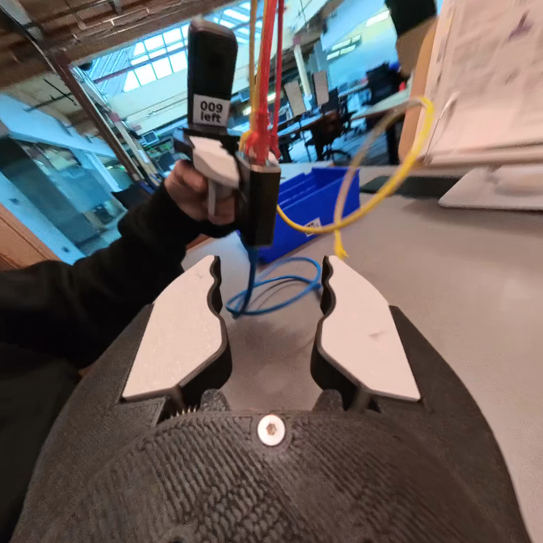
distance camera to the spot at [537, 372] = 20 cm
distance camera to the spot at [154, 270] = 33 cm
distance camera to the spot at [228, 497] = 4 cm
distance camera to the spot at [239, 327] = 39 cm
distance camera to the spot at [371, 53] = 485 cm
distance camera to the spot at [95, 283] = 32 cm
